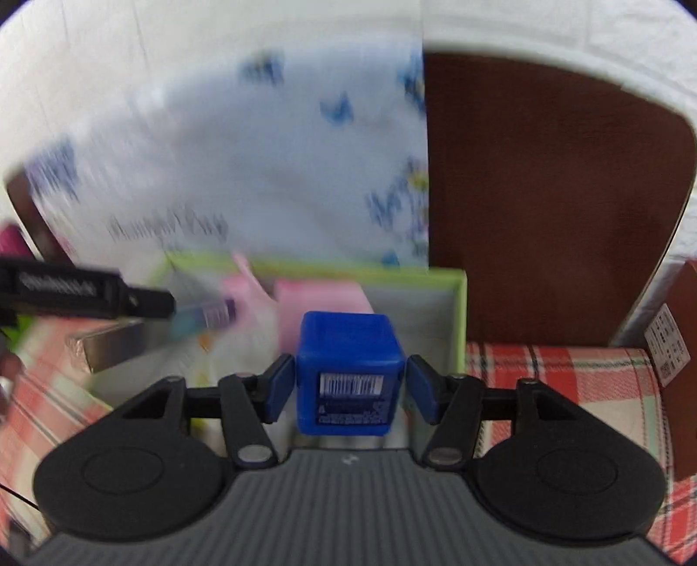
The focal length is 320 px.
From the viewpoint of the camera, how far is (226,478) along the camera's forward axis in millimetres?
49

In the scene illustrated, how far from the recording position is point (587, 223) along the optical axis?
0.17m

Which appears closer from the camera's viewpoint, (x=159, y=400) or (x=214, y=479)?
(x=214, y=479)

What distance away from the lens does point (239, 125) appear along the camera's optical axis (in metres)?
0.18

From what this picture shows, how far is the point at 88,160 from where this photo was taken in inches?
8.17

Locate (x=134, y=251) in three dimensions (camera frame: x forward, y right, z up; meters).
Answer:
(0.288, -0.228, 0.034)

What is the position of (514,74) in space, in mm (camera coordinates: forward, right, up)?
(127, 86, 110)

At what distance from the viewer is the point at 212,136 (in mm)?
184

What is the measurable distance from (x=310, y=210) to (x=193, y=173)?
0.09 m

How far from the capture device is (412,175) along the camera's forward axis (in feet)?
0.60

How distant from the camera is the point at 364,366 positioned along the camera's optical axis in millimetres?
118

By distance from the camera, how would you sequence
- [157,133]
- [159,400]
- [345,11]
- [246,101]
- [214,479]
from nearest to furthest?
1. [214,479]
2. [159,400]
3. [345,11]
4. [246,101]
5. [157,133]

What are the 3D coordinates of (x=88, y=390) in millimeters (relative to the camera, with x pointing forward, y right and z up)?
(190, -215, -88)

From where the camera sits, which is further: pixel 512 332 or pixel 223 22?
pixel 512 332

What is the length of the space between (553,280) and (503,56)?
16.7 cm

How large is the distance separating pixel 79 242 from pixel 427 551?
44.4 centimetres

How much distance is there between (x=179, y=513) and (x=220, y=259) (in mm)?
250

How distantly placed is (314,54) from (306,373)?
0.16 metres

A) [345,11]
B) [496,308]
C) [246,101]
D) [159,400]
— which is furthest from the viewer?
[496,308]

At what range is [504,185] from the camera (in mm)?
175

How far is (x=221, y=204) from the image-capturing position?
0.22m

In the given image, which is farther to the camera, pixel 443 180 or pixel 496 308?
pixel 496 308

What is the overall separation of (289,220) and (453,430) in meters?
0.19
